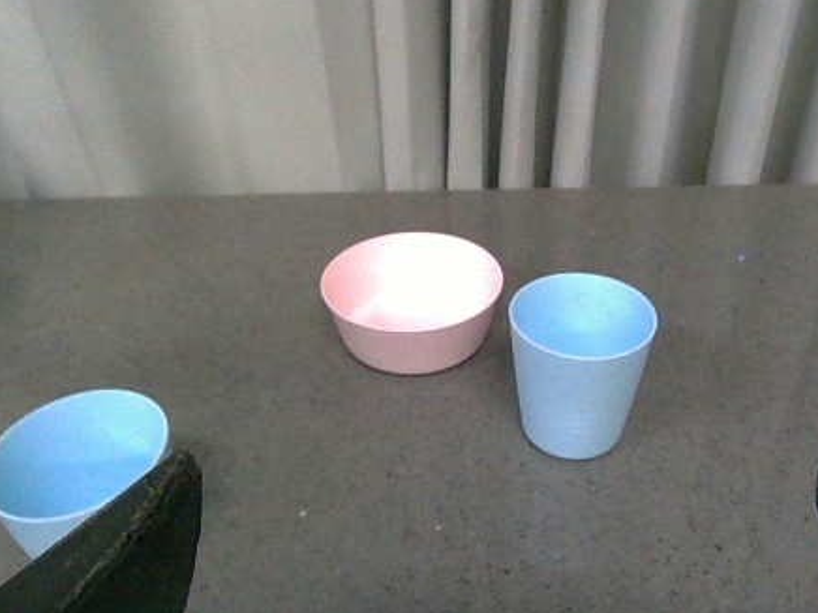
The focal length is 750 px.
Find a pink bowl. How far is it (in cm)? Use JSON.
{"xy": [409, 297], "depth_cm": 55.3}
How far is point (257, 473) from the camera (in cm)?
41.9
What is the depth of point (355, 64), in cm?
66.4
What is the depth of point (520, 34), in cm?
63.5
